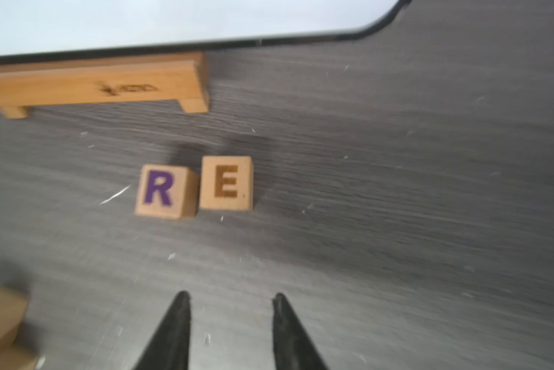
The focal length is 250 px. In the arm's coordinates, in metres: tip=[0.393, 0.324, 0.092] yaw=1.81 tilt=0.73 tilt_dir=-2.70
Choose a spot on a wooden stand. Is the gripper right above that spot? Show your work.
Wooden stand: pixel (9, 88)
Where the gripper would land: (265, 273)
Error right in the picture ~ -0.156 m
Error up in the picture ~ 0.105 m
Picture right, in the arm's axes = (cos(yaw), sin(yaw)) = (cos(1.81), sin(1.81)) = (-0.237, 0.972)
Picture up, in the arm's axes = (-sin(yaw), cos(yaw)) = (-0.972, -0.237)
Move = error right * picture right + error up * picture up = -0.156 * (-0.237, 0.972) + 0.105 * (-0.972, -0.237) = (-0.065, -0.177) m
Target = tip + move = (0.393, 0.324) + (-0.065, -0.177) = (0.328, 0.147) m
Length of the move = sqrt((-0.065)**2 + (-0.177)**2) = 0.189 m
Lined up (within 0.02 m)? 0.189 >= 0.02, so no
